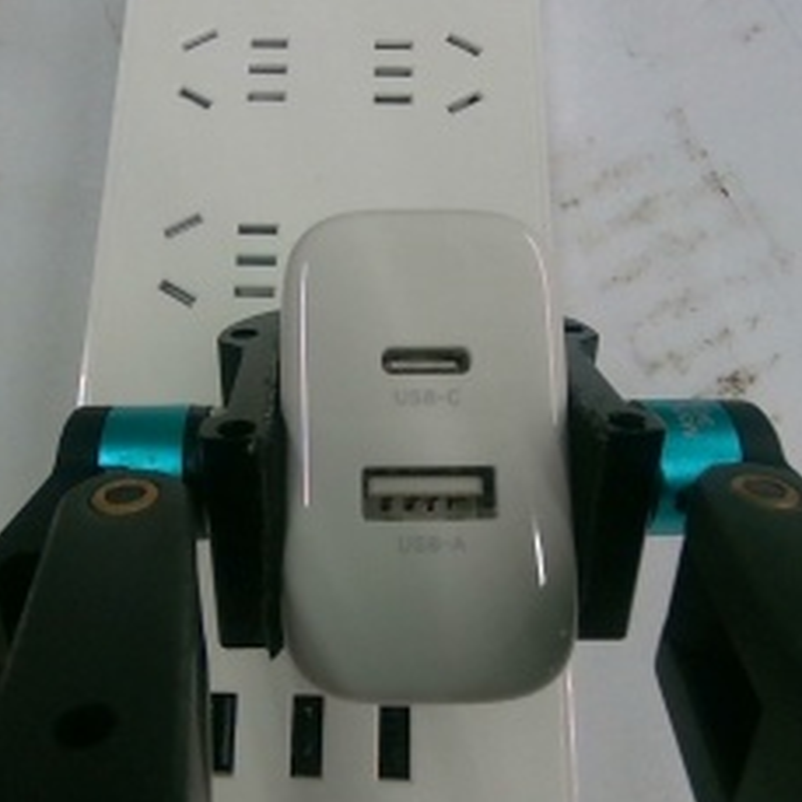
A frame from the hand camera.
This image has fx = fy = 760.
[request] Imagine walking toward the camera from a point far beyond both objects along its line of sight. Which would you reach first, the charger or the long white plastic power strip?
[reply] the long white plastic power strip
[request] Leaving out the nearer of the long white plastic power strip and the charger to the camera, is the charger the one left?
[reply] no
